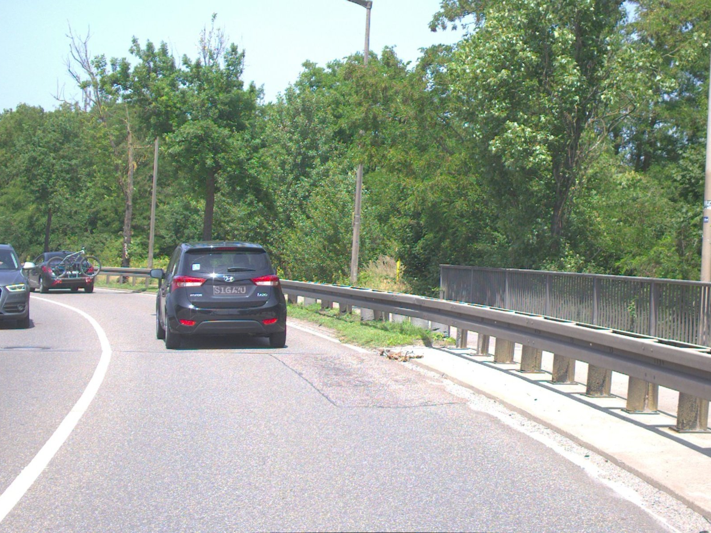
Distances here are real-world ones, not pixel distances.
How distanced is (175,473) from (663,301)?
1196 centimetres

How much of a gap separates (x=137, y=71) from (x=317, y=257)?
38.4ft

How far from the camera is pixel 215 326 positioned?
21.3 m

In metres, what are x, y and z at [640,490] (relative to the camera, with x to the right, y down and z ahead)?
(1.73, 1.35, 9.25)

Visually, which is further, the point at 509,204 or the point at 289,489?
the point at 509,204

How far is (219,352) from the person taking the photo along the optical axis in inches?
833

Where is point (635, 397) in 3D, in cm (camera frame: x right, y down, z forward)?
(260, 121, 1413)

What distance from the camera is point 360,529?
795 centimetres

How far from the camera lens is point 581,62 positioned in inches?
1025

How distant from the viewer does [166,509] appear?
338 inches

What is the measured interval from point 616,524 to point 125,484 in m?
3.16

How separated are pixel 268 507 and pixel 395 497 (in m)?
0.77

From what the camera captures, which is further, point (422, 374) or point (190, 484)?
point (422, 374)

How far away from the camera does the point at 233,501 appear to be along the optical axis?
28.8 feet

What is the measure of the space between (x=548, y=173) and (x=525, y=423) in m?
15.9

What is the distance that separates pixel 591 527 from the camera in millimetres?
8059

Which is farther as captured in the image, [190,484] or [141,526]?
[190,484]

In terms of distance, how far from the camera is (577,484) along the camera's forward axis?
936cm

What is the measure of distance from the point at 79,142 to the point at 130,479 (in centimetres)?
6370

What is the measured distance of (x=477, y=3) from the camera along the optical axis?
110ft

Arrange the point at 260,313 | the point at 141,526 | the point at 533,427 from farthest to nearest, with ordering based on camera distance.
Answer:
the point at 260,313 > the point at 533,427 > the point at 141,526

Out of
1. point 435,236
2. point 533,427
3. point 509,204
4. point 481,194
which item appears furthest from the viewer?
point 435,236

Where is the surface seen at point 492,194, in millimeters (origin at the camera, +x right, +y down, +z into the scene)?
(3056, -1597, 34023)
